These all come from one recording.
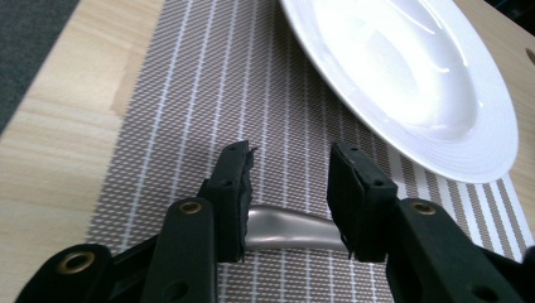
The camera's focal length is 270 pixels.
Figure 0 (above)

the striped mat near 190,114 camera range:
12.7cm
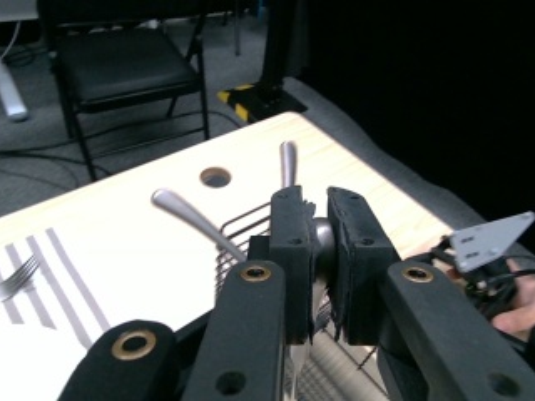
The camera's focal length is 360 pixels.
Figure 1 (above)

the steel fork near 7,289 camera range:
41.6cm
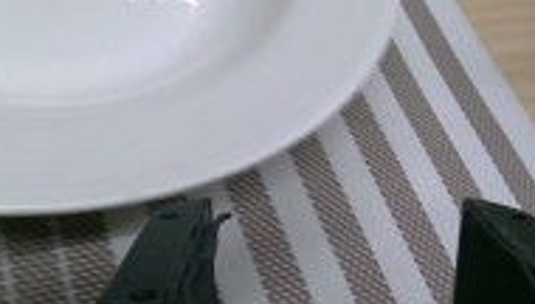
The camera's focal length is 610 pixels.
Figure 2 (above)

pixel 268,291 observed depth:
15.4cm
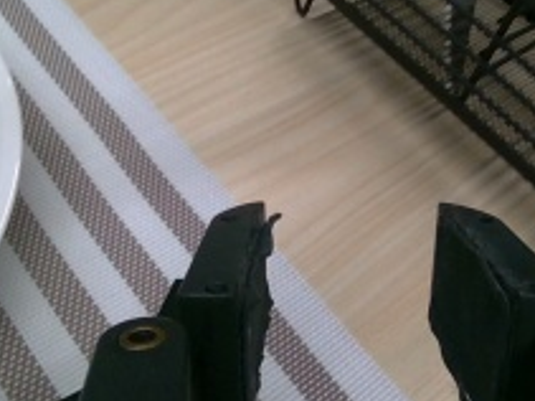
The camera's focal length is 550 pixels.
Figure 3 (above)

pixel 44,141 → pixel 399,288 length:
14.1cm
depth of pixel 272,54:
25.0cm
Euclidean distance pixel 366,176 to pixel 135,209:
8.9cm
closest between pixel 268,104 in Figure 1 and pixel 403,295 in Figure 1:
Pixel 403,295 in Figure 1
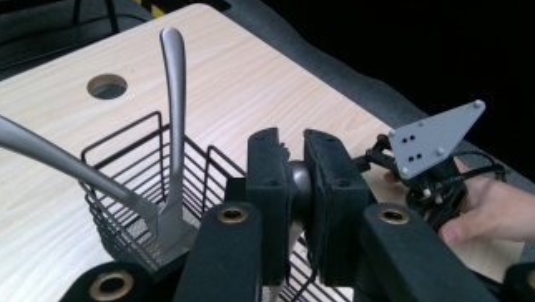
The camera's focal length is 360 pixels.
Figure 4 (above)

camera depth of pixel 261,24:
153.1cm
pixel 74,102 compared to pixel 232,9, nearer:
Pixel 74,102
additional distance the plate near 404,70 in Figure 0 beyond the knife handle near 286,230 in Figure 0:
12.3cm
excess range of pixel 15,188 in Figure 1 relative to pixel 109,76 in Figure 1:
22.2cm
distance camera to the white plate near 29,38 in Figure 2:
18.0cm
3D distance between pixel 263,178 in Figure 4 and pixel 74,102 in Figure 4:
43.3cm
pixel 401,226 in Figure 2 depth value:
17.6cm
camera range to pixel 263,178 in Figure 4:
8.3cm
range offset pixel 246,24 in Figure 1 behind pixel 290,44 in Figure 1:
97.3cm
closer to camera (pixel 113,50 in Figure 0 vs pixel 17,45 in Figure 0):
Pixel 113,50 in Figure 0
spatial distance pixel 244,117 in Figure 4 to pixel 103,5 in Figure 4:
143.3cm
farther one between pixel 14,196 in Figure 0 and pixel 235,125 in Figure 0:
Pixel 235,125 in Figure 0
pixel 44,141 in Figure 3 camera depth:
20.9cm
